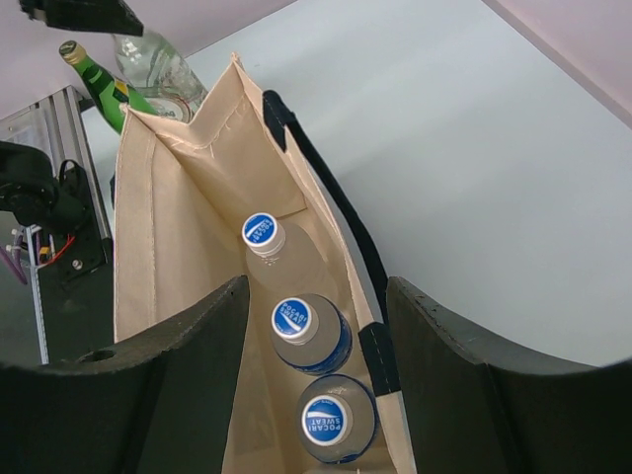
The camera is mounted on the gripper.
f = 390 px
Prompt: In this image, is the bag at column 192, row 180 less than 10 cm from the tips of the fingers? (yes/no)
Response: no

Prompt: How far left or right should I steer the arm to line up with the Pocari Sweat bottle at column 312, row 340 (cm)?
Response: left 0.5 cm

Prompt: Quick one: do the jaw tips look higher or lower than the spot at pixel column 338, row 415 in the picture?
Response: higher

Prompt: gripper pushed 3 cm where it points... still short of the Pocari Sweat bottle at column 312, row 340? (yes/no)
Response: yes

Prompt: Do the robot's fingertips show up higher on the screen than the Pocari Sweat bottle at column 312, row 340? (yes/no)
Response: yes

